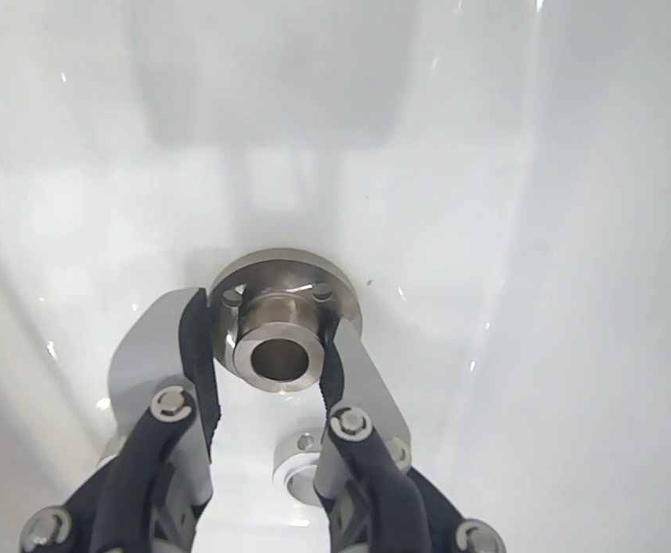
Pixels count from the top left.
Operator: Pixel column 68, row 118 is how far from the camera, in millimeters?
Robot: 98 millimeters
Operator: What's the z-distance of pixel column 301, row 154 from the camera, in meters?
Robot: 0.110 meters
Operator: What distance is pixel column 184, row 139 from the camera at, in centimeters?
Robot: 10.4 centimeters
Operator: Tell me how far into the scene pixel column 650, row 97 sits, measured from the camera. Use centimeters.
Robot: 11.0 centimeters
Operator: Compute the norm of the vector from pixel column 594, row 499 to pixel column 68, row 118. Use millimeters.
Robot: 281 millimeters
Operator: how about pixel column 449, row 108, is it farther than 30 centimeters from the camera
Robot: no
